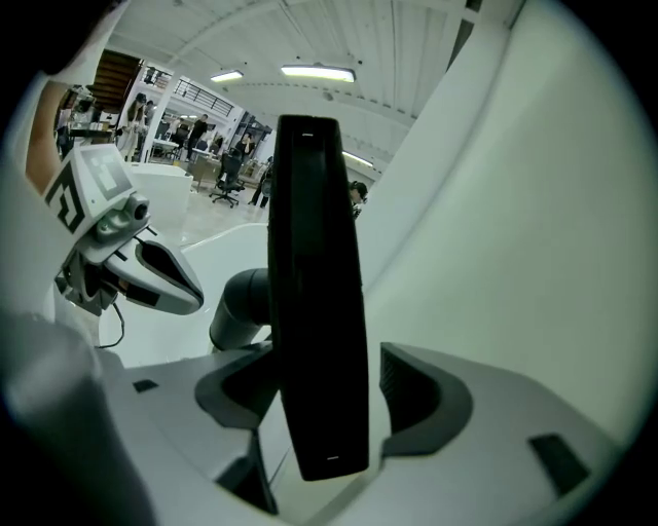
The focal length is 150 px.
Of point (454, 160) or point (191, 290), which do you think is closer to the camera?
point (191, 290)

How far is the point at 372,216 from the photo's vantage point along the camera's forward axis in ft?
1.506

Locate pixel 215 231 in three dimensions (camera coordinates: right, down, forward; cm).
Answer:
(-174.9, -50.6, 201.9)

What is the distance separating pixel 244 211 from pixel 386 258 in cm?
368.5

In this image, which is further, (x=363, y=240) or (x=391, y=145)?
(x=391, y=145)

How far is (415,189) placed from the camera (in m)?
0.397

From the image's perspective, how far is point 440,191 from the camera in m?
0.360

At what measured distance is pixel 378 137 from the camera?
2.976 metres

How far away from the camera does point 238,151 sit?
230.7cm

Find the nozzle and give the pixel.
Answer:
(314, 257)

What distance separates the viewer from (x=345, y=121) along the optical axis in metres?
2.964

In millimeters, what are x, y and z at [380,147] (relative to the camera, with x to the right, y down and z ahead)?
(1348, -3125, 3429)

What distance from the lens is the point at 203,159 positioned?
2330 mm

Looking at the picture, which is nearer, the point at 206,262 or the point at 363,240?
the point at 363,240

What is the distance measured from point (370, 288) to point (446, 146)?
51.3 cm

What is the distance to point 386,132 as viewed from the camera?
102.33 inches

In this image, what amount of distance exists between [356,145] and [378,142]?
0.904 meters

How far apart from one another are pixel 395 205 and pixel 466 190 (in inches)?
8.87
